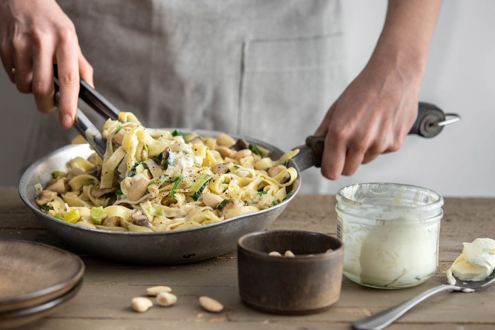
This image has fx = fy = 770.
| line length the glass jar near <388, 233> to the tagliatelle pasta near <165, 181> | 218 mm |
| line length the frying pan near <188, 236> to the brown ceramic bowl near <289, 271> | 107 mm |
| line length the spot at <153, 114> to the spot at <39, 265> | 492 mm |
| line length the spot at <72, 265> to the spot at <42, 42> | 315 mm |
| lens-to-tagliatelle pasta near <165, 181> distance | 709 mm |
